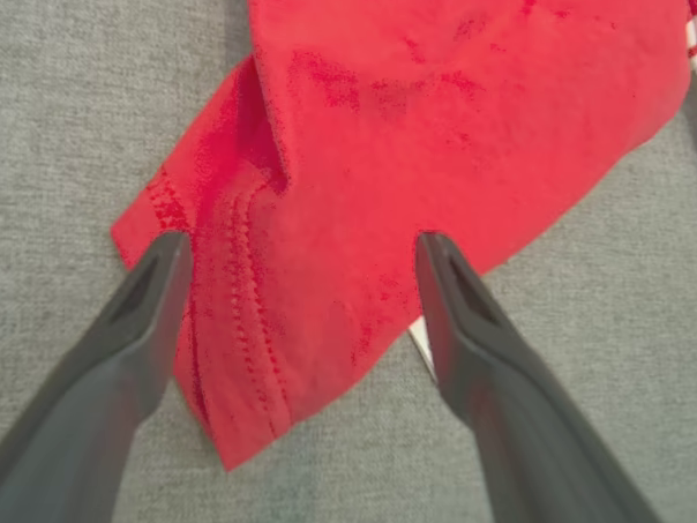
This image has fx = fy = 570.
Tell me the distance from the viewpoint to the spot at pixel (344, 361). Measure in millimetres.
139

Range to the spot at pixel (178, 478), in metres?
0.128

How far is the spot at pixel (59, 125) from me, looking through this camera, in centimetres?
12.3

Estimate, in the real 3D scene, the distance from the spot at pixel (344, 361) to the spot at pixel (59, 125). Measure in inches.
3.5

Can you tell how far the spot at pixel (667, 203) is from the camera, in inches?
8.5

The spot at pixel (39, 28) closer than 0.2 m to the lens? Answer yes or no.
yes

